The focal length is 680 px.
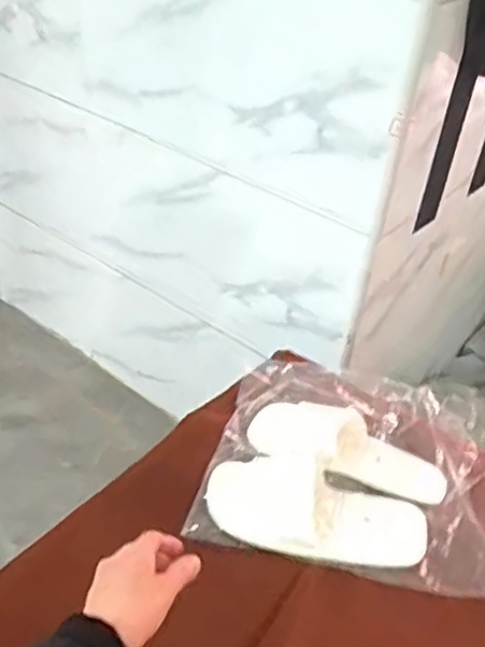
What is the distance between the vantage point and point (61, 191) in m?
1.975

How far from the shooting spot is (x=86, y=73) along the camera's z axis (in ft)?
5.235

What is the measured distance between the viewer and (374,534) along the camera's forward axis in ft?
2.399

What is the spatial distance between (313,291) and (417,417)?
0.600m

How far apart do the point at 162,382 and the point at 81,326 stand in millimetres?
362

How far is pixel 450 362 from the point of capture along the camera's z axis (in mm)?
2064

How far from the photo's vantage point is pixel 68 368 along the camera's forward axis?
6.472 ft

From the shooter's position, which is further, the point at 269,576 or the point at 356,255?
the point at 356,255

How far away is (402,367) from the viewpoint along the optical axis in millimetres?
1721

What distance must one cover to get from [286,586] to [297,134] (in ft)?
2.909

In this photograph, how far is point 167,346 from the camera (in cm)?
184.5

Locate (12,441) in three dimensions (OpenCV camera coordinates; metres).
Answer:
(-0.596, 0.306, 1.769)

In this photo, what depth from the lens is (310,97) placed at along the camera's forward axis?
1.245 metres

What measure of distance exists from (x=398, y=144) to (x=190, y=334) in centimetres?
83.4

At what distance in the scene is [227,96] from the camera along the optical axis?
1397 mm

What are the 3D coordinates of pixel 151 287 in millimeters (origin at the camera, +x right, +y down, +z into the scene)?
(-248, -96, 1854)

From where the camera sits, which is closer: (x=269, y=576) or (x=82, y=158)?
(x=269, y=576)

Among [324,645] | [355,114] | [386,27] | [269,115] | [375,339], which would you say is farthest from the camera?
[375,339]

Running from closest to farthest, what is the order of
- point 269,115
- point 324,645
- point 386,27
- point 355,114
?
point 324,645, point 386,27, point 355,114, point 269,115

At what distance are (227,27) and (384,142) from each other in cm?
38.7

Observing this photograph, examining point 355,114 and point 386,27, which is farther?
point 355,114

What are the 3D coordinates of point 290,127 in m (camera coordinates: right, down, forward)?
(0.092, -0.374, 1.307)

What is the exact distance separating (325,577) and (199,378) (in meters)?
1.135
